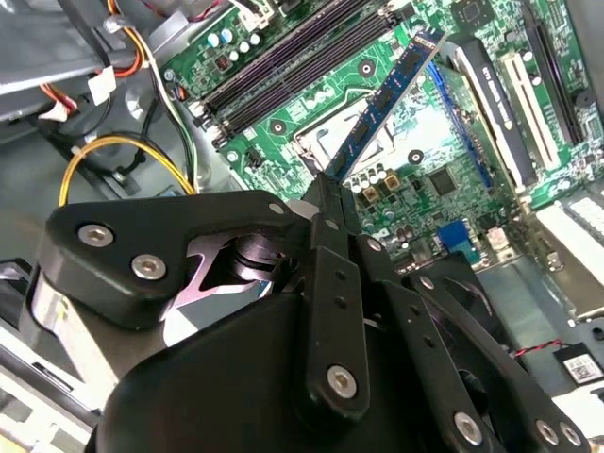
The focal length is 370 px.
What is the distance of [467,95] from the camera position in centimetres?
19.6

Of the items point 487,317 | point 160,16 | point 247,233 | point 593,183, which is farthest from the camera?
point 593,183

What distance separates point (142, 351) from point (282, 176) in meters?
0.239

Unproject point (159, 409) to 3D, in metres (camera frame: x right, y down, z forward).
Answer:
(-0.020, 0.026, 0.053)

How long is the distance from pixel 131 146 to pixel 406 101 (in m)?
0.220

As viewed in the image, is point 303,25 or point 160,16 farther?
point 160,16

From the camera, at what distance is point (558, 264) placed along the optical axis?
0.793 ft

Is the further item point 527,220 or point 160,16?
point 160,16

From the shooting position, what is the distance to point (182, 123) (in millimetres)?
281

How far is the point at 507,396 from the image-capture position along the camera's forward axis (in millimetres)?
86

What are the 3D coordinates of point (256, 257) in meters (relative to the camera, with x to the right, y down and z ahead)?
(-0.013, 0.010, 0.112)

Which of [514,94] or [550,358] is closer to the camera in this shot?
[550,358]

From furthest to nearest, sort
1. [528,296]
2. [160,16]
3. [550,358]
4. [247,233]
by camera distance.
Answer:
[160,16]
[528,296]
[550,358]
[247,233]

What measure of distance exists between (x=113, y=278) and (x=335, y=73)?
0.755ft

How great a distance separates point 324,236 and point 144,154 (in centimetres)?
24.7

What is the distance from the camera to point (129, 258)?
0.234 ft

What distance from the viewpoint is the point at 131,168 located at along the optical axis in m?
0.312

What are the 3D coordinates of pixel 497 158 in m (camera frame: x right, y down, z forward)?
(0.109, -0.037, 0.205)

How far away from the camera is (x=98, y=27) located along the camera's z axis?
231 millimetres

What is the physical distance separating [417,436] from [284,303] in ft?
0.120

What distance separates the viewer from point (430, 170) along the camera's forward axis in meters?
0.287

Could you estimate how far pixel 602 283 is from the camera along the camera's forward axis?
0.710 feet

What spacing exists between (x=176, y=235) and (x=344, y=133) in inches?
8.29
